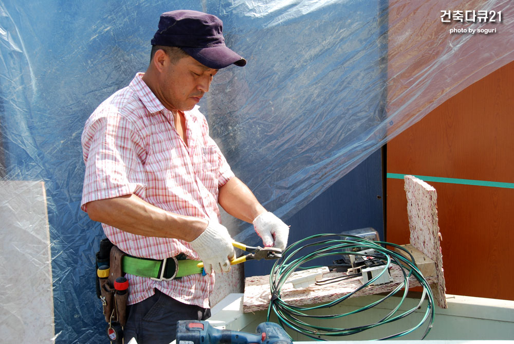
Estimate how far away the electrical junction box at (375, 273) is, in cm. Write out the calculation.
Edge pixels: (360, 280), (390, 275)
True size ≈ 12.9 cm
Size in pixels = √((390 - 360)² + (280 - 275)²) = 30 px
Focal length ≈ 470 px
Distance from the camera = focal length × true size / size in pixels = 470 × 12.9 / 30 = 202.1 cm
